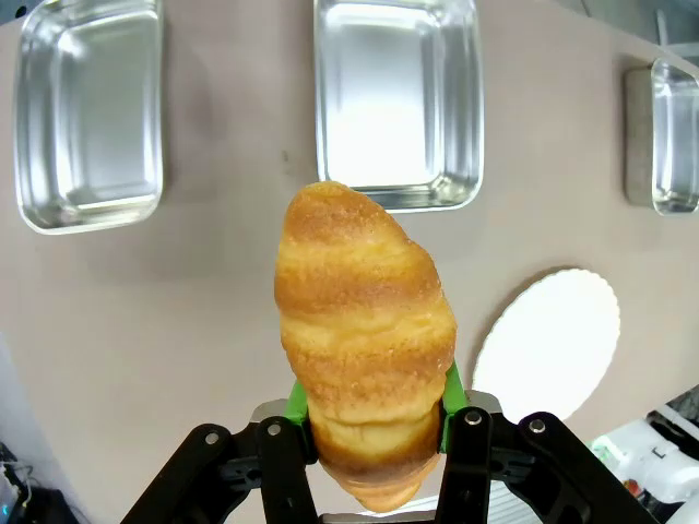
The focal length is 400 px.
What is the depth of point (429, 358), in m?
0.108
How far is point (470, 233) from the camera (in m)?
0.367
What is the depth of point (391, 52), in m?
0.304
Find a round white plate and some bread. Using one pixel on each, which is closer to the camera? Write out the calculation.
Round white plate: pixel (547, 352), depth ≈ 42.2 cm
Bread: pixel (369, 326), depth ≈ 10.4 cm
Comparison: 10.4 < 42.2
Closer to the camera: bread
